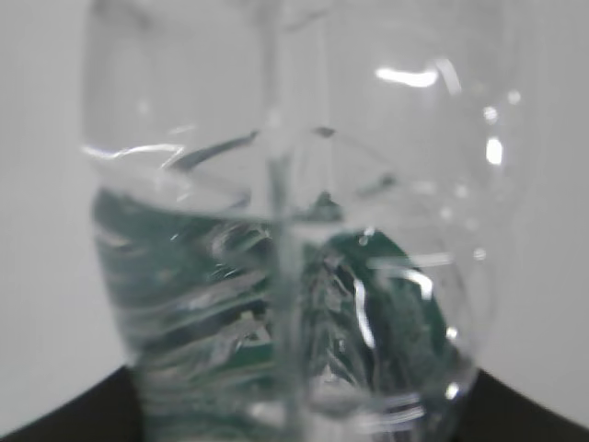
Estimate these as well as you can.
point (x=73, y=94) z-depth ... 31.1 centimeters.
point-to-point distance point (x=13, y=157)–point (x=3, y=156) ... 0.8 centimeters.
camera range to point (x=535, y=376) ... 30.7 centimeters.
d_depth(point (x=107, y=365), point (x=13, y=157)) ... 9.5 centimeters.
point (x=3, y=156) z-depth ... 24.9 centimeters.
